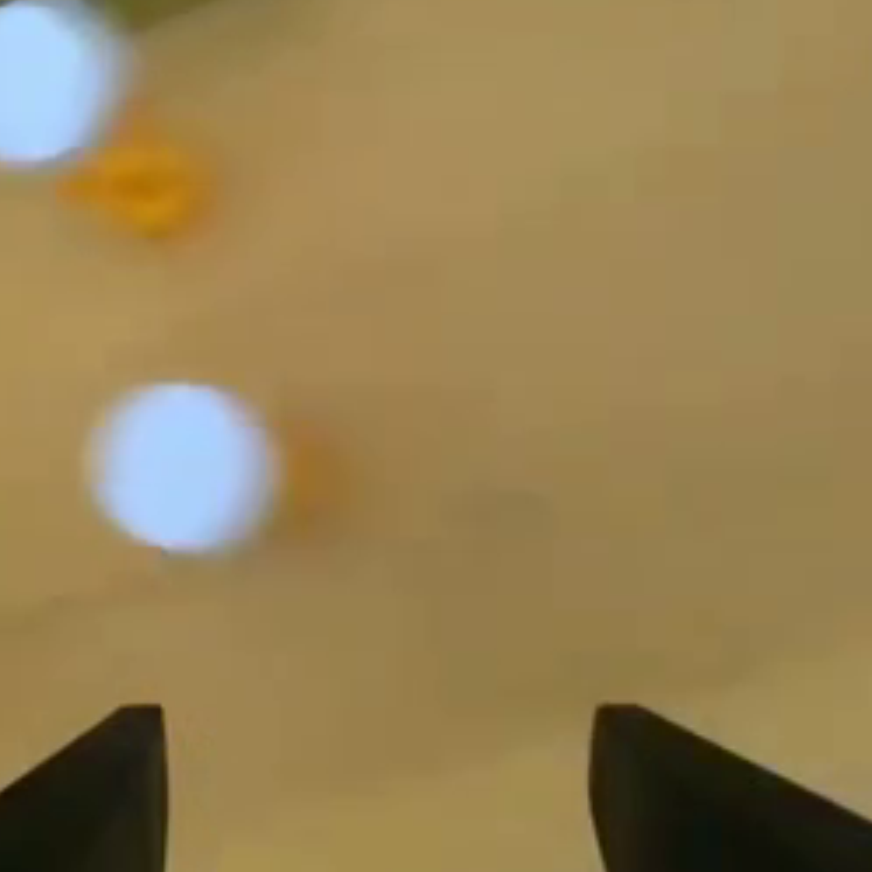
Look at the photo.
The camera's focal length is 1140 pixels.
> Grasp planning: width of the round white cap at column 183, row 464? Roughly is fine.
I'd say 31mm.
> Depth of the round white cap at column 183, row 464 from the viewer? Roughly is fine.
I'd say 175mm.
